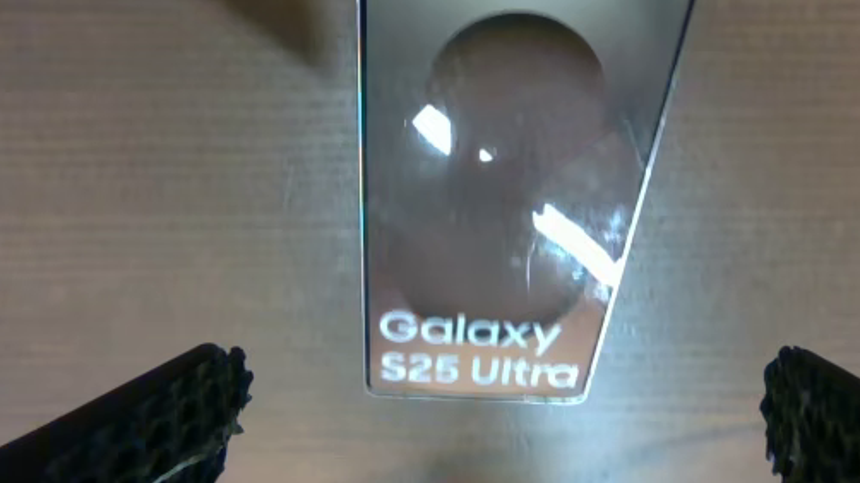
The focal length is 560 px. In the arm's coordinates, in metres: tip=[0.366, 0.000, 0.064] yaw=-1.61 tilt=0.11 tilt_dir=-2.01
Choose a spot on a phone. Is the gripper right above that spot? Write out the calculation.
Phone: at (519, 146)
Where the gripper would land: (481, 194)
Gap right in the picture ~ 0.009 m
Gap up in the picture ~ 0.014 m
Picture right, in the arm's axes = (cos(yaw), sin(yaw)) = (cos(-1.61), sin(-1.61)) = (-0.039, -0.999)
Picture up, in the arm's axes = (-sin(yaw), cos(yaw)) = (0.999, -0.039)
Move = gap right * picture right + gap up * picture up = 0.009 * (-0.039, -0.999) + 0.014 * (0.999, -0.039) = (0.014, -0.010) m
New position = tip + move = (0.366, 0.000) + (0.014, -0.010) = (0.380, -0.010) m
Length of the move = sqrt(0.014**2 + (-0.010)**2) = 0.017 m
Lined up (within 0.02 m)? 0.017 < 0.02, so yes
